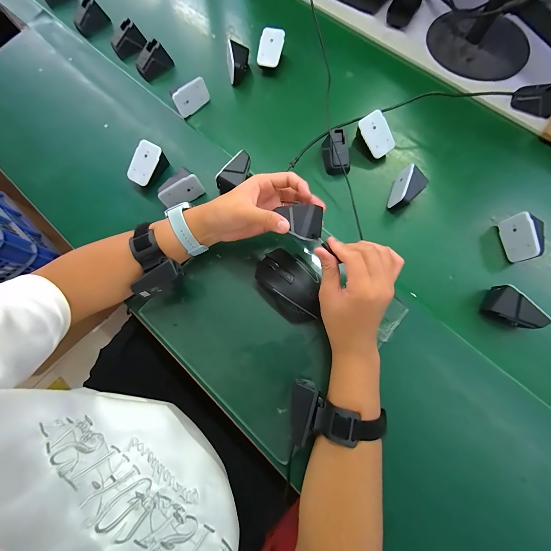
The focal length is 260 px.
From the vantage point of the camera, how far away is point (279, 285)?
37.5 cm

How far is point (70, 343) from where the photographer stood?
3.672 feet

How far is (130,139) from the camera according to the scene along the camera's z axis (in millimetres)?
480

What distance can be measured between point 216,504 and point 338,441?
0.19 metres

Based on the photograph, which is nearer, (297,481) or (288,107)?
(297,481)

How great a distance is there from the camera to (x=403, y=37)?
537mm

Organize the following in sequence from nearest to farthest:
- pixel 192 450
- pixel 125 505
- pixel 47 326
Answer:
1. pixel 125 505
2. pixel 47 326
3. pixel 192 450

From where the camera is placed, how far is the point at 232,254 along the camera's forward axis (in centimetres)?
42.2

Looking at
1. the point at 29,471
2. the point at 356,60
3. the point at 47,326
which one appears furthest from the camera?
the point at 356,60

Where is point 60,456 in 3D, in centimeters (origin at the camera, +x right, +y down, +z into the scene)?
(-22.2, 18.7, 26.8)

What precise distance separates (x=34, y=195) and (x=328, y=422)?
59.7 cm

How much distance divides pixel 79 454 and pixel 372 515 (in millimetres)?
326

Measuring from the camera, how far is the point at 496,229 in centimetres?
41.9

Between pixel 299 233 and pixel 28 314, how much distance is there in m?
0.32

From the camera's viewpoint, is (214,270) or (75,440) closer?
(75,440)

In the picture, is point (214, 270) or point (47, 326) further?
point (214, 270)

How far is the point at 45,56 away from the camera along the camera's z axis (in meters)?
0.54

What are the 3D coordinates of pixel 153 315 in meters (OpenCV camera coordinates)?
(-0.193, 0.063, 0.411)

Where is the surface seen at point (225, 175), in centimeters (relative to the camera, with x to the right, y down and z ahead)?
(-7.9, -15.7, 40.7)

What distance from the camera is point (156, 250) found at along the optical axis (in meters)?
0.35

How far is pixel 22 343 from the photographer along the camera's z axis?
0.28 m

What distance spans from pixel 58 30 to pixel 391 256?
84.9cm

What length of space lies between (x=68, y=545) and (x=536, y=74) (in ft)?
3.07
